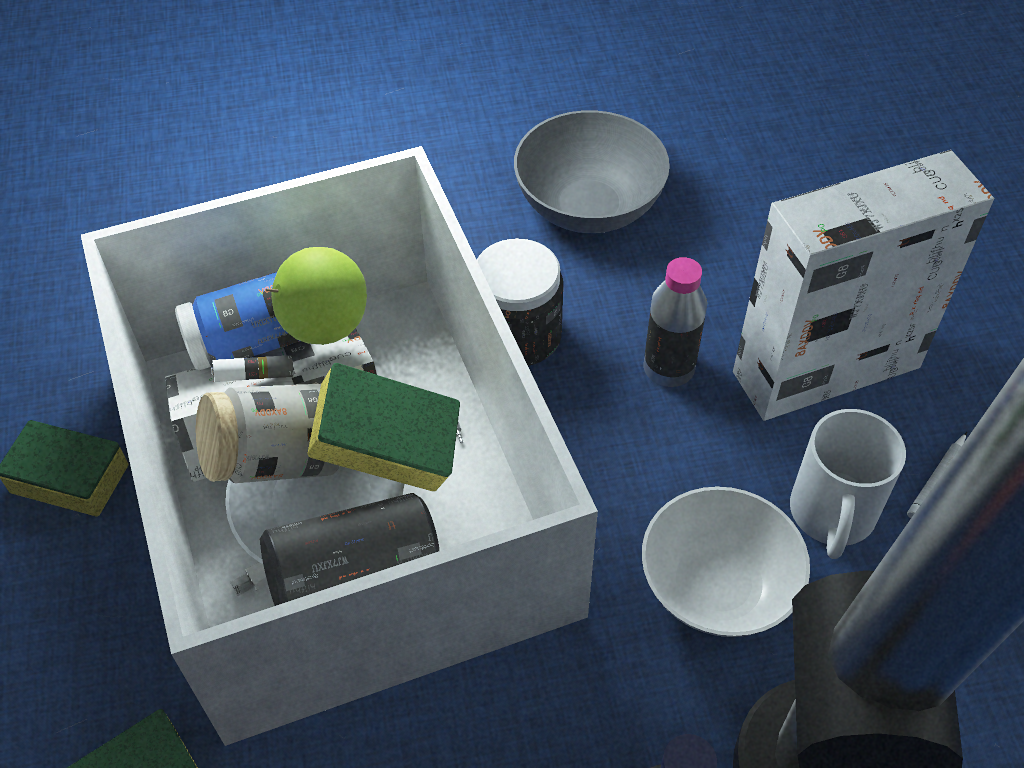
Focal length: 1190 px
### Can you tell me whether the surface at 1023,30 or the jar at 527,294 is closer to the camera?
Going with the jar at 527,294.

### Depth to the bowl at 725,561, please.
That's 39 in.

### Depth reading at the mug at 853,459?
It's roughly 40 in from the lens.

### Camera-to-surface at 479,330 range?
Looks like 39 in.

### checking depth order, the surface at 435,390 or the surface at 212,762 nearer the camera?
The surface at 212,762 is in front.

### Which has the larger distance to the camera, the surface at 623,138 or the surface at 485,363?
The surface at 623,138 is farther.

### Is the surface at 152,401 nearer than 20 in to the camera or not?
no

